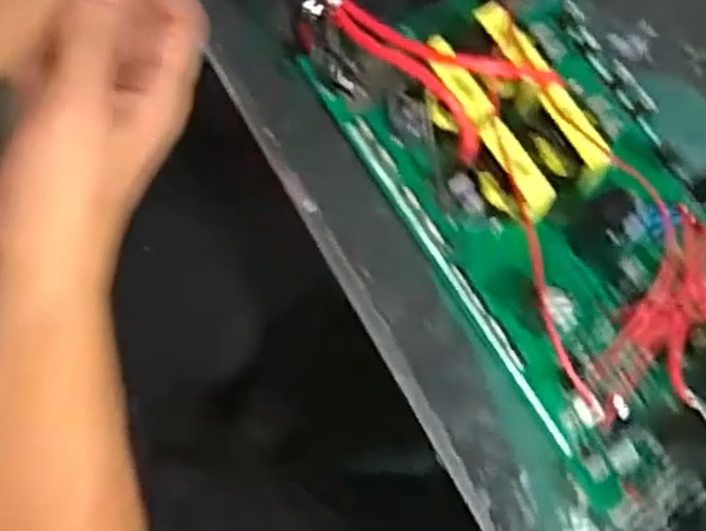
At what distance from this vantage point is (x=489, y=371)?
0.376 metres

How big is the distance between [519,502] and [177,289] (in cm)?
31.4

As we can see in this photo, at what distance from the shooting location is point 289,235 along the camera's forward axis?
579 mm

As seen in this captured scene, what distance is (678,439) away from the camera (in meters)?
0.361

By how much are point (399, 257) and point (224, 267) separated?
0.723ft

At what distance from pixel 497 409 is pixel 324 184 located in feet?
0.461

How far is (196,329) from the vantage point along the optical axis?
593 mm

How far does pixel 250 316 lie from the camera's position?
0.593 m

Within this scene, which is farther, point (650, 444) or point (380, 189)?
point (380, 189)

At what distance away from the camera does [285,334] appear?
594mm

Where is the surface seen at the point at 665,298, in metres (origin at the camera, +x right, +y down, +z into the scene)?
(0.134, 0.014, 0.350)

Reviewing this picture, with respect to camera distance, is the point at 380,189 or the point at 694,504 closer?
the point at 694,504

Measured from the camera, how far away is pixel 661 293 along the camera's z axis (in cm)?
35.1

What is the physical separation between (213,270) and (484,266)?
0.254 m

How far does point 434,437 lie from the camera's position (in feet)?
1.223

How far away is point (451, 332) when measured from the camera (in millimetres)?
384

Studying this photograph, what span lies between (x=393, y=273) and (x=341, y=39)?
0.114m

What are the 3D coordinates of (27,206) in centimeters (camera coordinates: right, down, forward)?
(-12.8, -2.3, 32.8)

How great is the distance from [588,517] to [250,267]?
12.15 inches

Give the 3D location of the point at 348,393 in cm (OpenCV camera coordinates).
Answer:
(-0.3, 9.2, 59.1)
